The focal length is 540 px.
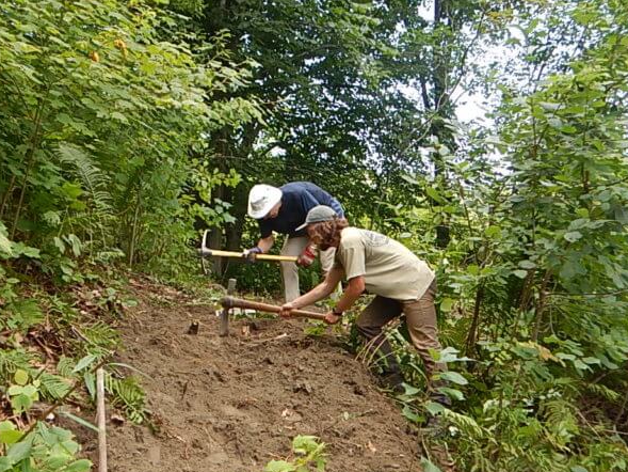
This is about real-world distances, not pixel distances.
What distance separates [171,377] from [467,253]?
282cm

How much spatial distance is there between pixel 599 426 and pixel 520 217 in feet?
6.66

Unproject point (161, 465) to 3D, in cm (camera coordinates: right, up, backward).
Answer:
(-85, -128, -288)

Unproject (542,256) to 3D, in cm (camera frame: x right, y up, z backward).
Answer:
(160, -16, -396)

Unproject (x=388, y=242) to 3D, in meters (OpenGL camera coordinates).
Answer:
(0.65, -0.08, -4.91)

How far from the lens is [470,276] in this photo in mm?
4341

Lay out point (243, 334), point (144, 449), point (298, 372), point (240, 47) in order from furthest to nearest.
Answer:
point (240, 47) > point (243, 334) > point (298, 372) > point (144, 449)

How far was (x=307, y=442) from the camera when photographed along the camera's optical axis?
2.49 meters

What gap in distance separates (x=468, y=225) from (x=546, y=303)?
918 millimetres

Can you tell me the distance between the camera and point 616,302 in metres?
4.34

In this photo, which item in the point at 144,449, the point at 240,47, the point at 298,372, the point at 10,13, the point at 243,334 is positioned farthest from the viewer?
the point at 240,47

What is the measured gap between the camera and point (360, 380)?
460 centimetres

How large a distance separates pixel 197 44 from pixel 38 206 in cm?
771

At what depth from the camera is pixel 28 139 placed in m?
4.30

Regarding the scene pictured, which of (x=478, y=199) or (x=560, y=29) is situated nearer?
(x=478, y=199)

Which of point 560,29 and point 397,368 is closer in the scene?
point 397,368

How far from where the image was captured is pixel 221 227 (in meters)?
9.13

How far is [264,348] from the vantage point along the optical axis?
5058mm

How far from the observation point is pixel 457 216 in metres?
4.97

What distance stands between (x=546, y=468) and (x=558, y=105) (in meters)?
2.51

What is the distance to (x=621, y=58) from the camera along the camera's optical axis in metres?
3.98

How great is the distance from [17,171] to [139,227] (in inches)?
80.6

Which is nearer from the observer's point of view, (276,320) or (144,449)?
(144,449)
